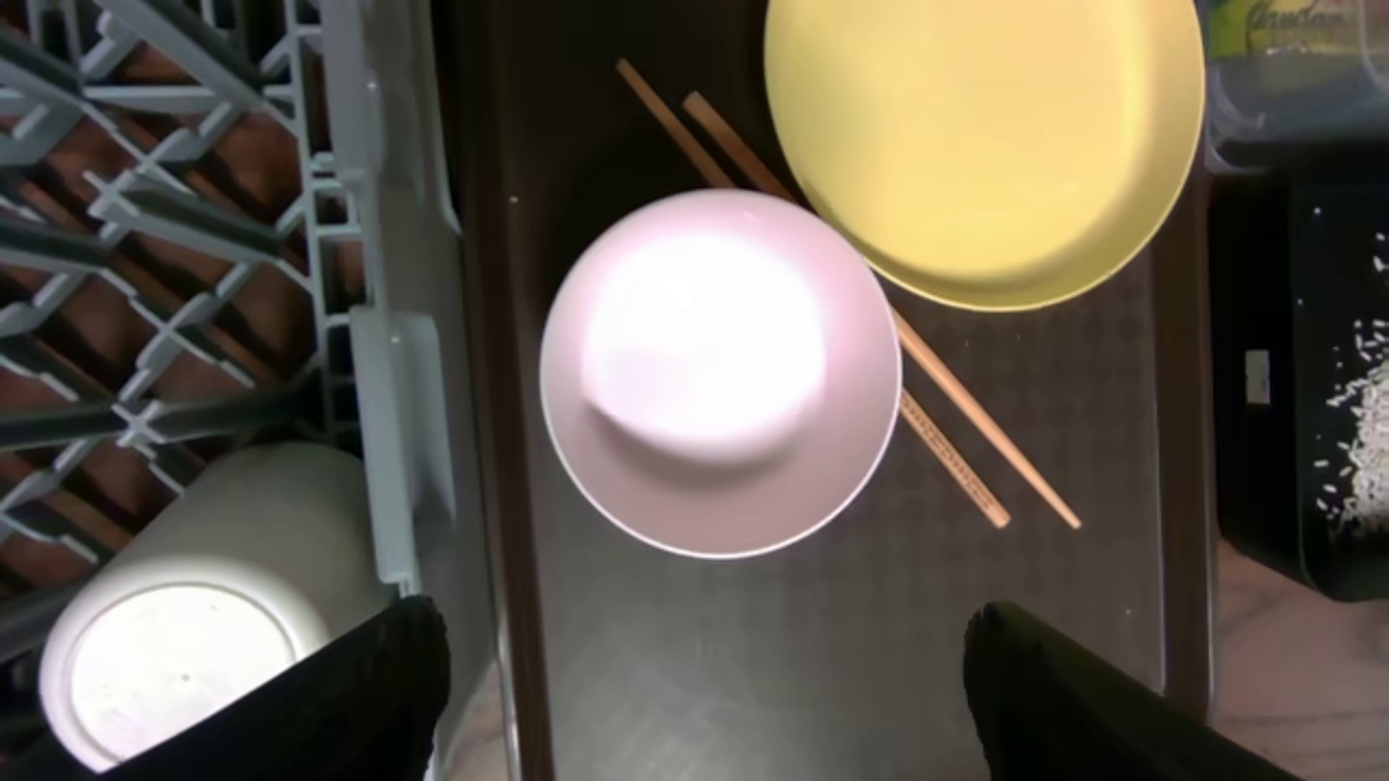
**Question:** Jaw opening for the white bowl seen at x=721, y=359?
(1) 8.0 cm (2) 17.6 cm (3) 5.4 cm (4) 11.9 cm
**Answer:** (4)

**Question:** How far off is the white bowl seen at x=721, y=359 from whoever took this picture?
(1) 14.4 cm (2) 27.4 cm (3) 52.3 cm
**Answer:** (2)

